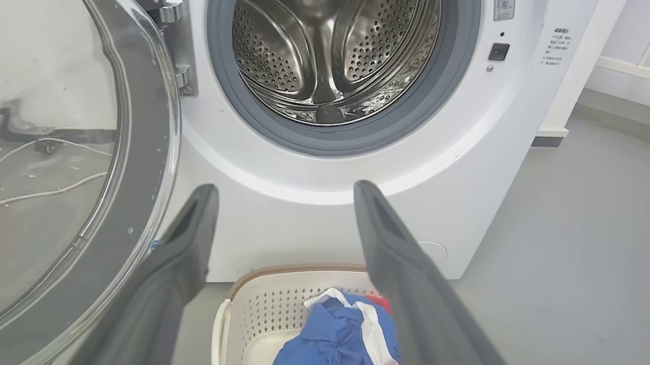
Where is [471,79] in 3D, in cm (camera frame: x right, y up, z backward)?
(19.8, 14.2, -47.7)

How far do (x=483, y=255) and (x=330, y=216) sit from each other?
1.496ft

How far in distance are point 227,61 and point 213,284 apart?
1.445ft

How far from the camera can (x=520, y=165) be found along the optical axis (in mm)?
551

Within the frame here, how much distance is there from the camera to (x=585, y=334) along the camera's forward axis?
0.683m

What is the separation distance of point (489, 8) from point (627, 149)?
4.219 feet

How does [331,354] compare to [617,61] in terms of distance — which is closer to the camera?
[331,354]

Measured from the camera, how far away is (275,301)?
22.55 inches

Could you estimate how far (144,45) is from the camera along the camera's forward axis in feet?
0.749

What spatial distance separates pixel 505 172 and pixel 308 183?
0.310 meters

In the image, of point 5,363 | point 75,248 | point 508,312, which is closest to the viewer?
point 5,363

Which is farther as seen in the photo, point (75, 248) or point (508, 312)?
point (508, 312)

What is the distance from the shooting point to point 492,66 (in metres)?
0.467

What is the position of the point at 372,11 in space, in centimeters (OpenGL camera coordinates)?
(10.8, 39.1, -77.7)

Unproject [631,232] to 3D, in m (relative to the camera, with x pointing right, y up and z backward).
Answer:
(0.808, -0.132, -0.938)

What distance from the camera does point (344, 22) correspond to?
0.774m

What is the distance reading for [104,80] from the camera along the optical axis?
270 mm

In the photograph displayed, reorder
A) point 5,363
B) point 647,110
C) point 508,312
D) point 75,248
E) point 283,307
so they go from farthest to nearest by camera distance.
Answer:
point 647,110 → point 508,312 → point 283,307 → point 75,248 → point 5,363

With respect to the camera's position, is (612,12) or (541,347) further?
(612,12)

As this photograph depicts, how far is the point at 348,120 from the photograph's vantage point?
526 millimetres

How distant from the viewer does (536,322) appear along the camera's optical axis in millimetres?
695

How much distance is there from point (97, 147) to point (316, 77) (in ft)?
2.018

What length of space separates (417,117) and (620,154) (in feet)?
3.968
